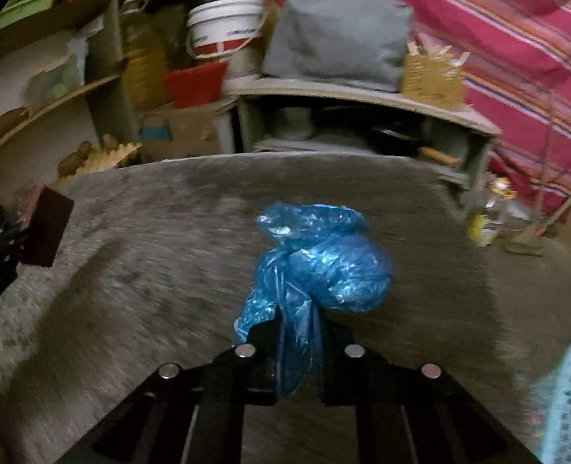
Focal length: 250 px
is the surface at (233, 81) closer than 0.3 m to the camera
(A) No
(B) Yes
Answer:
(A)
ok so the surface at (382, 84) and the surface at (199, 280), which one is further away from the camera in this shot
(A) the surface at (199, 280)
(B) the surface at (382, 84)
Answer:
(B)
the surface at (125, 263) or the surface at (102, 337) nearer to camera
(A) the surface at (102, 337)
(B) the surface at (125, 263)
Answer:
(A)
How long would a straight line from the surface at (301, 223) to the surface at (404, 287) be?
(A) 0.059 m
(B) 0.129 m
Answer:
(B)
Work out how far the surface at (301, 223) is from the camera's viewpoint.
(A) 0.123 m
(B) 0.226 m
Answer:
(A)
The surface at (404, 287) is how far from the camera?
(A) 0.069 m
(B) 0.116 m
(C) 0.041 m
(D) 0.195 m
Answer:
(D)
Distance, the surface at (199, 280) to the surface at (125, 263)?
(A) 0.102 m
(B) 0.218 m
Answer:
(A)
